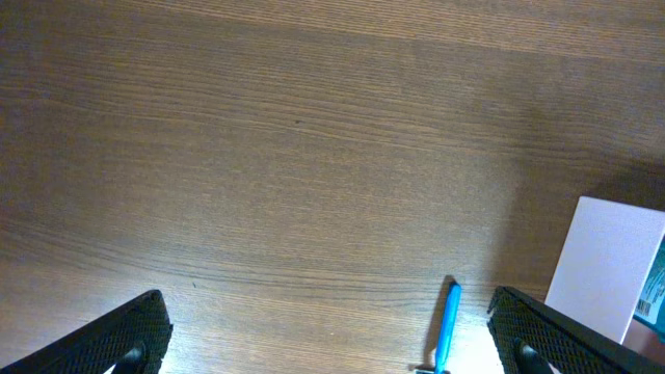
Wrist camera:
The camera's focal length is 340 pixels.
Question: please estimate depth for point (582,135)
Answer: 33 centimetres.

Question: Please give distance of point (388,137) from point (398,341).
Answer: 22 centimetres.

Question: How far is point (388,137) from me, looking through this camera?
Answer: 34 centimetres.

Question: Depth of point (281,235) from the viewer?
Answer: 35 centimetres.

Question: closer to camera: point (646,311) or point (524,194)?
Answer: Point (646,311).

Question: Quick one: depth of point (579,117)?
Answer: 33 centimetres.

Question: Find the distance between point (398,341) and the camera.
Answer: 36 centimetres.

